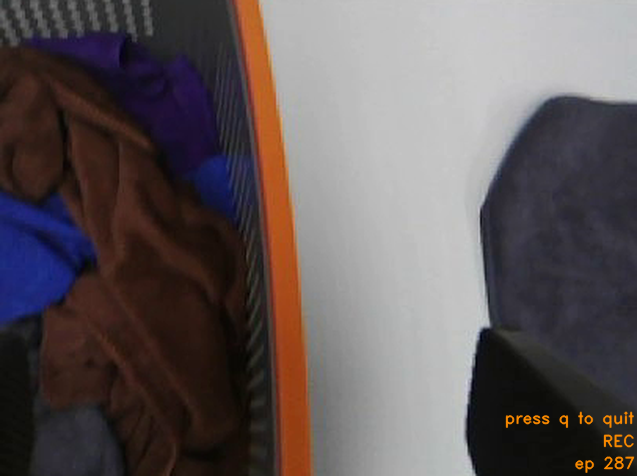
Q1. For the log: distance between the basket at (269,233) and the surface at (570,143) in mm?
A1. 299 mm

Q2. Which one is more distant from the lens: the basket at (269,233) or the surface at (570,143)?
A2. the surface at (570,143)

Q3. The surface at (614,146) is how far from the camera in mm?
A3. 518 mm

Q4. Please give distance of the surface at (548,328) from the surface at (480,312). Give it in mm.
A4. 40 mm

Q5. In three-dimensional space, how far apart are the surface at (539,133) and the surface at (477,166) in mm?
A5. 43 mm

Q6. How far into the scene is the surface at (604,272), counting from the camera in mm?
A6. 494 mm

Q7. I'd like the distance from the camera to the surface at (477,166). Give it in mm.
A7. 504 mm

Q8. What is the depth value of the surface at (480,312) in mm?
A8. 480 mm

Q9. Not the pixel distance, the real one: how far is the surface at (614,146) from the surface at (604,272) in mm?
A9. 85 mm

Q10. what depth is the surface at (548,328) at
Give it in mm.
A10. 480 mm

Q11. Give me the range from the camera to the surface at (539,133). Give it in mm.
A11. 504 mm

